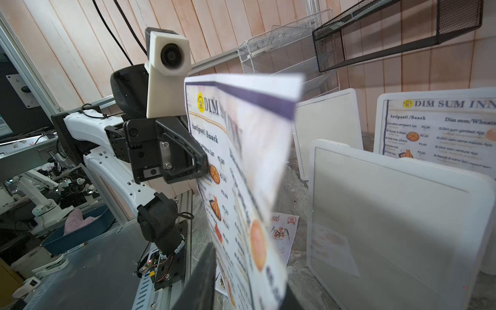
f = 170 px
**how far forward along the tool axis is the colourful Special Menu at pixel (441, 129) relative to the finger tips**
16.9 cm

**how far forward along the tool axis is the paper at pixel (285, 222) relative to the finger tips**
24.7 cm

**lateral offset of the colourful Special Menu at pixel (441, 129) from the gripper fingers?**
28.3 cm to the right

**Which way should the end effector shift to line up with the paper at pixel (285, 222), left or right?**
right

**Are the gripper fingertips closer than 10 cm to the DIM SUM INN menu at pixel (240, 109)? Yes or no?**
yes

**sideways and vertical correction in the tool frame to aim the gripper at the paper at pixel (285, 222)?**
11.2 cm to the right, 24.3 cm down

